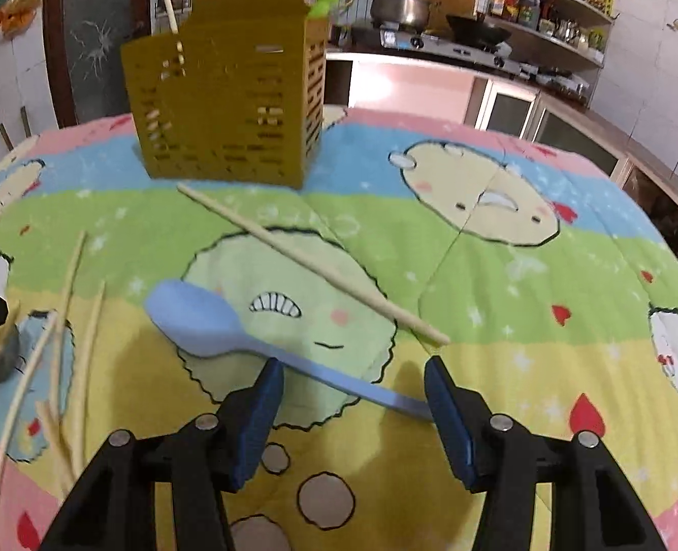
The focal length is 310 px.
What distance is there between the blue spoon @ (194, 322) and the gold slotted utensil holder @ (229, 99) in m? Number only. 0.151
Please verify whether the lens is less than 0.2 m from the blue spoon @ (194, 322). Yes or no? yes
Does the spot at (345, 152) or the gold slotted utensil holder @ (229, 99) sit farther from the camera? spot at (345, 152)
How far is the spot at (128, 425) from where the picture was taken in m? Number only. 0.103
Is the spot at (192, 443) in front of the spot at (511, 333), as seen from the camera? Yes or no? yes
